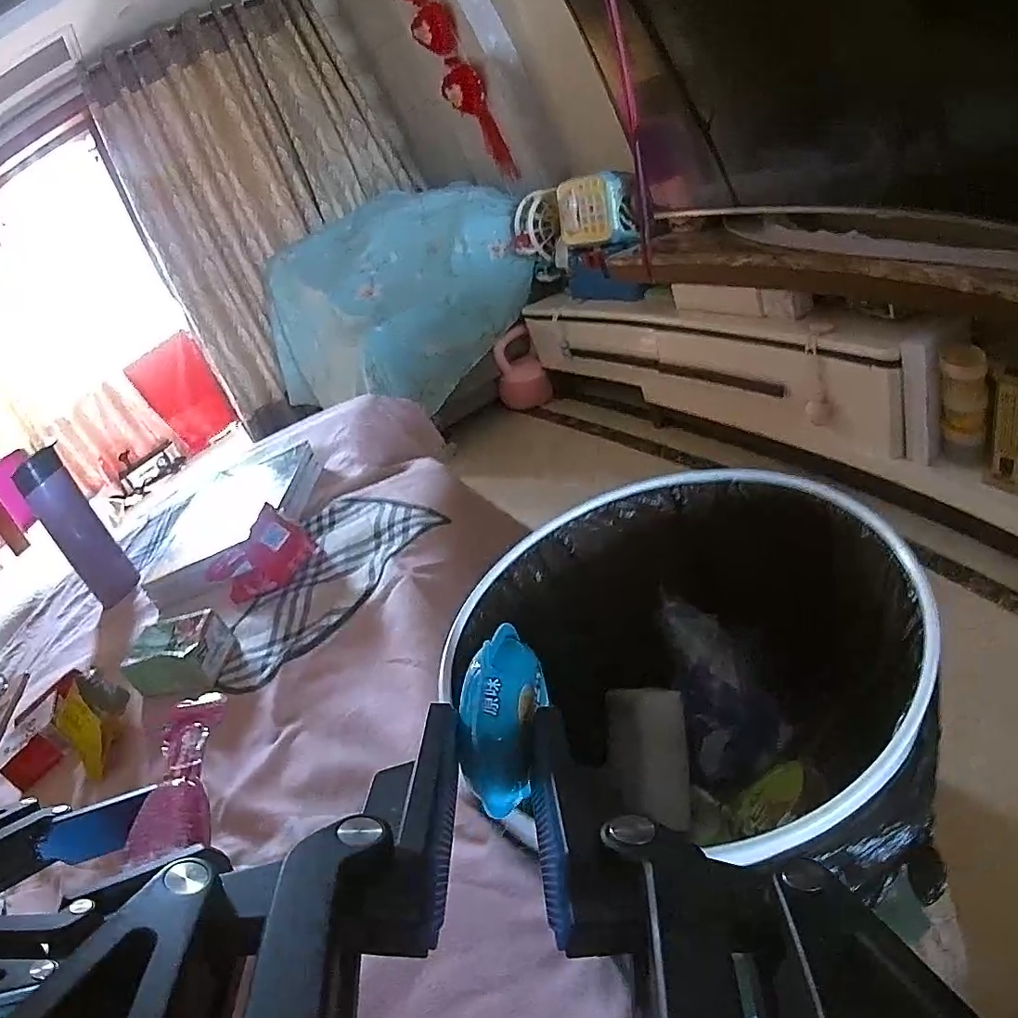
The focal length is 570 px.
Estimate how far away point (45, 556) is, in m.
1.59
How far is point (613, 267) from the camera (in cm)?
112.4
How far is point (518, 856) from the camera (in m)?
0.18
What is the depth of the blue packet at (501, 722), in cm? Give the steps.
Actual size ≈ 1.5 cm
Opposite edges: (458, 715), (532, 728)
Apparent size = √((532 - 458)² + (728 - 715)²) = 75 px
Depth = focal length · actual size / apparent size = 570 · 1.5 / 75 = 11.4 cm
